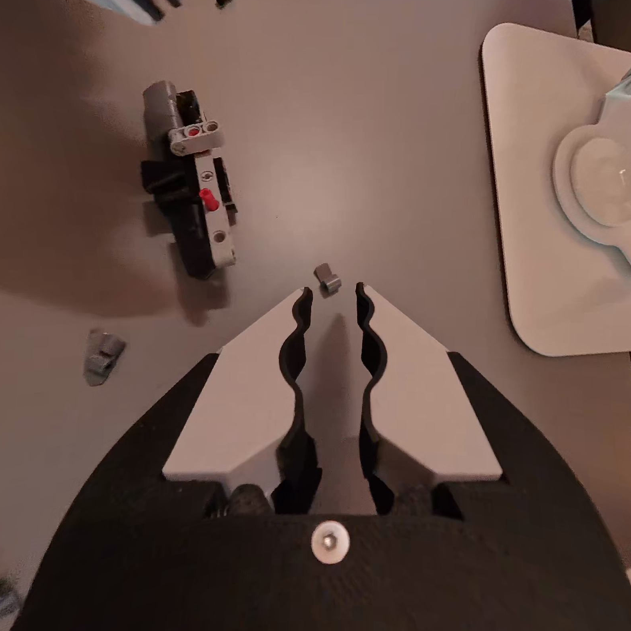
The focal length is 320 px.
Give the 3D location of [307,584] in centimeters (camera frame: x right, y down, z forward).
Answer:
(-0.1, 3.8, 4.5)

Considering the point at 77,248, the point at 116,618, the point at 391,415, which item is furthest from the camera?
the point at 77,248

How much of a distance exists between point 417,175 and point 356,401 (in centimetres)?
13.8

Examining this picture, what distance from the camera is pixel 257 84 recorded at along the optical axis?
0.18 m

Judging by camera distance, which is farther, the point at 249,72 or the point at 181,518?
the point at 249,72

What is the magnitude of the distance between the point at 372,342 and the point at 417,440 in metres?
0.04

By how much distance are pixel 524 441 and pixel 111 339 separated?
0.512 feet

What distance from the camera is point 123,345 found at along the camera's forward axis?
5.86 inches

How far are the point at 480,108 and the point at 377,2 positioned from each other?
0.09m

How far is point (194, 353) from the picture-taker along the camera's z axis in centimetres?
15.6

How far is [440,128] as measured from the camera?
0.20 m

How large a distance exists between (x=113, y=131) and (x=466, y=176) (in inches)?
7.69

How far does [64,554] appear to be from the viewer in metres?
0.05

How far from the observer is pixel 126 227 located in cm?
15.8

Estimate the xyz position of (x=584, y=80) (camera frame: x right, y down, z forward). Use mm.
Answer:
(196, -169, 223)

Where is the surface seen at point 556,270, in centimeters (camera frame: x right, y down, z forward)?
(15.6, -2.9, 19.9)

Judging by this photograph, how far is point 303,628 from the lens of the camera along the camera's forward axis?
4.1 centimetres

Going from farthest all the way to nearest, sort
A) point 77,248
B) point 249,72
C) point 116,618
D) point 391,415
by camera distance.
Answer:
point 249,72, point 77,248, point 391,415, point 116,618

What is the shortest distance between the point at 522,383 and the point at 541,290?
6.0cm

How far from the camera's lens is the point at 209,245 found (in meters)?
0.14

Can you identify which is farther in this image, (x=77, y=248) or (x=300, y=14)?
(x=300, y=14)

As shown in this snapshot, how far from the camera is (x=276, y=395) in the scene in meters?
0.08

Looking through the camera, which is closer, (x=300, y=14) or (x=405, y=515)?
(x=405, y=515)
